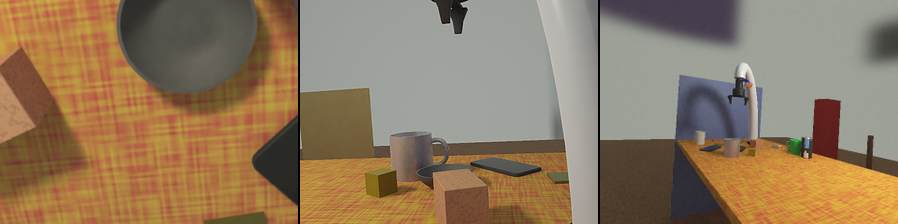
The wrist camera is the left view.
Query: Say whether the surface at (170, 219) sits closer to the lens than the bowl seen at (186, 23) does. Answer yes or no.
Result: No
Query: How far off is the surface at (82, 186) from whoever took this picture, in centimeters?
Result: Approximately 46.3 centimeters
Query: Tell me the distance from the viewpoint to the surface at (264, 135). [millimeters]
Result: Approximately 433 millimeters
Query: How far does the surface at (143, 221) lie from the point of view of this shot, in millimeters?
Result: Approximately 475 millimeters
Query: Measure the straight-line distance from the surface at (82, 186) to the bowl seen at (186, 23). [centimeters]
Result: Approximately 18.7 centimeters
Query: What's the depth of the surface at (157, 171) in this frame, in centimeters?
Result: Approximately 45.3 centimeters
